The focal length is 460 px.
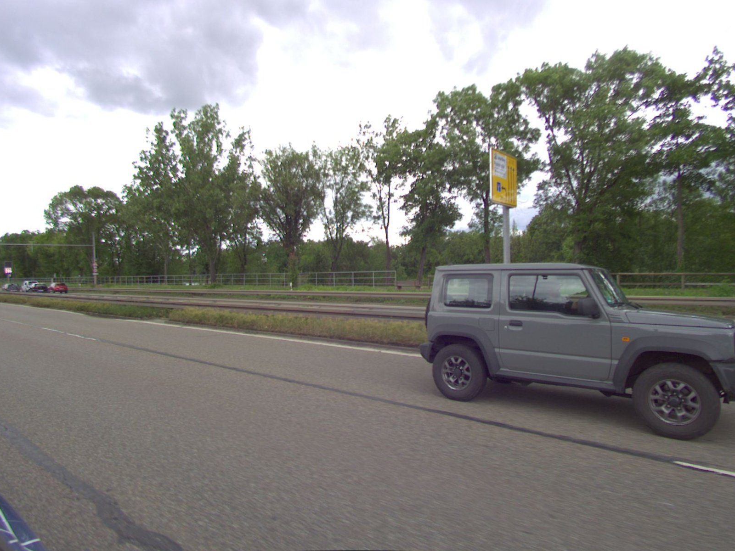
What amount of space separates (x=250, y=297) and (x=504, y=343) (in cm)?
3372

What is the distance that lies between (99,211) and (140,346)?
63.2 metres

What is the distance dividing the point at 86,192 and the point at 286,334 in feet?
214

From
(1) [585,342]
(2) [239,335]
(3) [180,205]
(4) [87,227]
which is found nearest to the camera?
(1) [585,342]

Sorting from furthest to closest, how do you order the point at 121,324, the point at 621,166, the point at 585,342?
the point at 621,166 > the point at 121,324 > the point at 585,342

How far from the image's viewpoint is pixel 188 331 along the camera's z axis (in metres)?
14.8

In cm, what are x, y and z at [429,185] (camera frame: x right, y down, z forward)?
(395, -563, 2944)

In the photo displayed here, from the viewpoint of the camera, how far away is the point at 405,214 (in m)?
36.9

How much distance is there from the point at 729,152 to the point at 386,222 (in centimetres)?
2161

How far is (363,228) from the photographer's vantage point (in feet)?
145

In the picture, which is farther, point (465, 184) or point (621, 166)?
point (465, 184)

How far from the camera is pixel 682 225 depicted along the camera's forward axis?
29719 millimetres

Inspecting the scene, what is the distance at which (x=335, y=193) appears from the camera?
42.4 m

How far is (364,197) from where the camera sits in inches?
1812

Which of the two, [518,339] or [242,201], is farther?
[242,201]

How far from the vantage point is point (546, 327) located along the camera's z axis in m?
5.16

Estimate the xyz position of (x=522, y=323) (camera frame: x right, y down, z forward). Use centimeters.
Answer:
(177, 54, 529)

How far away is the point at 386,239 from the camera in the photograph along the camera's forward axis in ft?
122

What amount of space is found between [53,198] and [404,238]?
2337 inches

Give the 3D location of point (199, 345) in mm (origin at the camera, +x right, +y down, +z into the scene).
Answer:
(-4140, 1668, 11181)

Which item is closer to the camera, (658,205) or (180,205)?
(658,205)

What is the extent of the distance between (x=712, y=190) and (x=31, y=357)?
31806 millimetres

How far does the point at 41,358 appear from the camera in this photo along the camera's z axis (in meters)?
9.08
